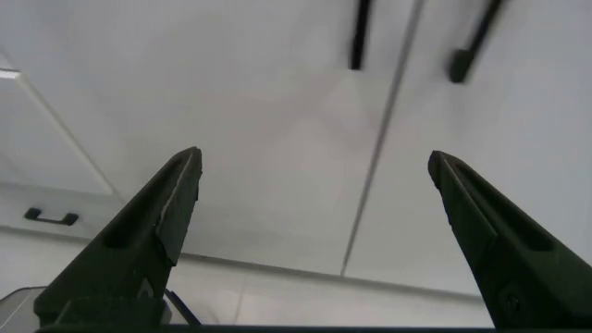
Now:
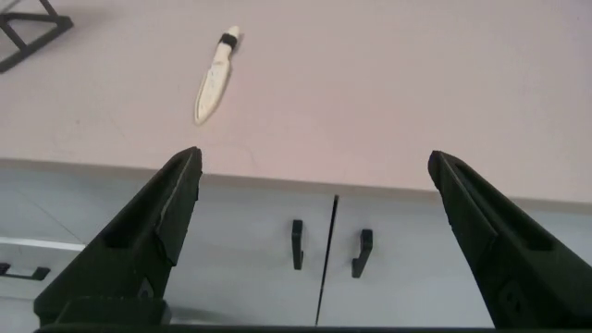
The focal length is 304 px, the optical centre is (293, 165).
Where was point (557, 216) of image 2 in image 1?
out of view
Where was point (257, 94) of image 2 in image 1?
out of view
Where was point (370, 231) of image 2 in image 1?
out of view
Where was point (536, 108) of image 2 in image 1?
out of view
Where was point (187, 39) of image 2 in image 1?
out of view
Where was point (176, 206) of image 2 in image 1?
on the gripper
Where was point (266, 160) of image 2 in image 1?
out of view
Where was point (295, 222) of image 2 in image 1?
out of view
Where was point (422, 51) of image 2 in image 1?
out of view
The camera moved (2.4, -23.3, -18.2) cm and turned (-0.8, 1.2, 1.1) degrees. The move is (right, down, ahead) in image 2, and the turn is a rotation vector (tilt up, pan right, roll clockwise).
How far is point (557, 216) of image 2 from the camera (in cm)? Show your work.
Match in image 1: out of view, so can't triangulate
Depth ~ 26.4 cm
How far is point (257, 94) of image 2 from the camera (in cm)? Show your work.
Match in image 1: out of view, so can't triangulate
Depth ~ 35.2 cm
